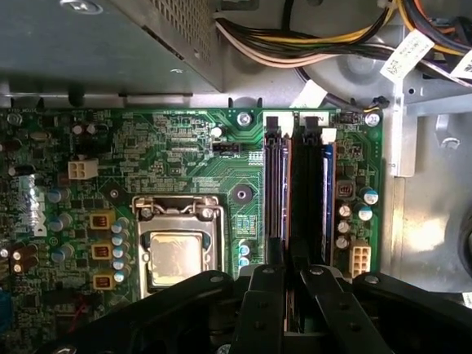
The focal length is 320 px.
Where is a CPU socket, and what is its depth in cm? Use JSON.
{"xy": [180, 237], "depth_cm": 18.6}
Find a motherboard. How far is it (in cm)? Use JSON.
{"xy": [125, 202], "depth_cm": 18.9}
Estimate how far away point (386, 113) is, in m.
0.189
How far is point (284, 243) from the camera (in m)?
0.161
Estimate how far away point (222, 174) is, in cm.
18.6
